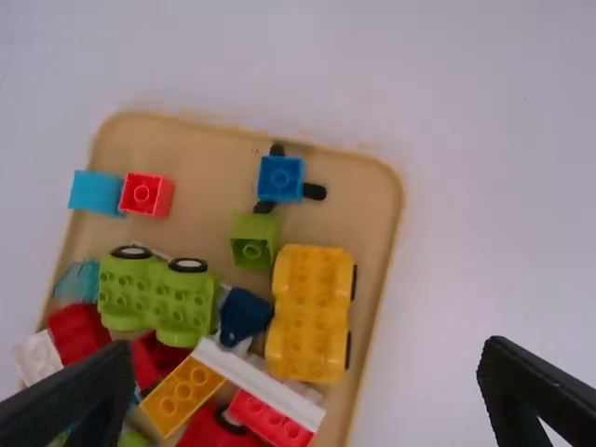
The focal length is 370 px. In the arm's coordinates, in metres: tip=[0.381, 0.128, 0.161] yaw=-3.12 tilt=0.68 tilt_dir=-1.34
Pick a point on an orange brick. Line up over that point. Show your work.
Orange brick: pixel (183, 396)
Where the gripper would land: (346, 324)
Error right in the picture ≈ -0.119 m
Error up in the picture ≈ -0.052 m
Picture right, in the arm's axes = (cos(yaw), sin(yaw)) = (cos(-3.12), sin(-3.12)) = (-1.000, -0.022)
Picture up, in the arm's axes = (-sin(yaw), cos(yaw)) = (0.022, -1.000)
Move = error right × picture right + error up × picture up = -0.119 × (-1.000, -0.022) + (-0.052) × (0.022, -1.000) = (0.118, 0.055) m
Goal = tip + move = (0.381, 0.128) + (0.118, 0.055) = (0.499, 0.183) m
Distance to move = √(0.118² + 0.055²) = 0.130 m
Lined up already (within 0.02 m)? 0.130 ≥ 0.02, so no
